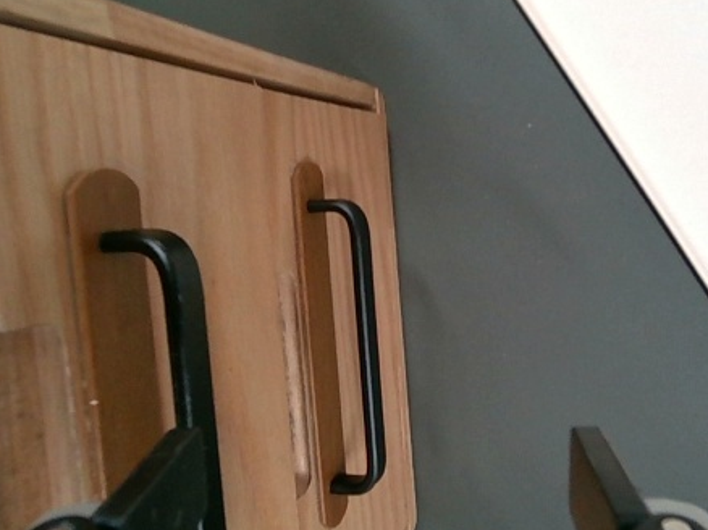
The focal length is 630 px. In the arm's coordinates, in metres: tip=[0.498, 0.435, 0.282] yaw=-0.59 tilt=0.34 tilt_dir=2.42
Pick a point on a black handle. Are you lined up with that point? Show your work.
Black handle: at (345, 483)
Spot straight below the gripper: (552, 263)
Offset right in the image ≈ -0.097 m
Offset up in the image ≈ -0.110 m
Image right, in the arm's axes = (cos(yaw), sin(yaw)) = (cos(-0.59), sin(-0.59)) = (0.831, -0.556)
Image up, in the arm's axes = (-sin(yaw), cos(yaw)) = (0.556, 0.831)
Move = offset right × image right + offset up × image up = -0.097 × (0.831, -0.556) + (-0.110) × (0.556, 0.831) = (-0.142, -0.037) m
New position = tip + move = (0.498, 0.435) + (-0.142, -0.037) = (0.356, 0.398) m
Length of the move = √((-0.142)² + (-0.037)²) = 0.147 m
Lined up (within 0.02 m)? 0.147 ≥ 0.02, so no
